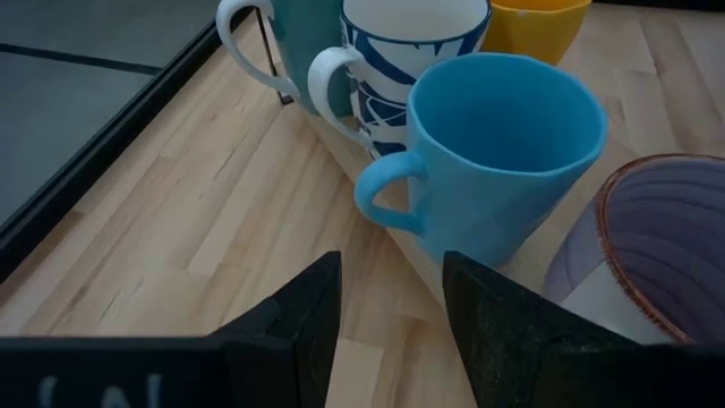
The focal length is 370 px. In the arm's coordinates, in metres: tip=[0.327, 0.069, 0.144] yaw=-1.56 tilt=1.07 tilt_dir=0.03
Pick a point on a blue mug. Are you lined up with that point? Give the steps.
Blue mug: pixel (499, 160)
Going straight down, the gripper lands at: (392, 400)
Gap right in the picture ≈ 0.068 m
Gap up in the picture ≈ 0.109 m
Picture right, in the arm's axes = (cos(yaw), sin(yaw)) = (cos(-1.56), sin(-1.56)) = (0.011, -1.000)
Picture up, in the arm's axes = (-sin(yaw), cos(yaw)) = (1.000, 0.011)
Move = gap right · picture right + gap up · picture up = 0.068 · (0.011, -1.000) + 0.109 · (1.000, 0.011) = (0.110, -0.067) m
Target = tip + move = (0.327, 0.069) + (0.110, -0.067) = (0.437, 0.002) m
Distance to move = √(0.110² + (-0.067)²) = 0.129 m
Lined up (within 0.02 m)? 0.129 ≥ 0.02, so no
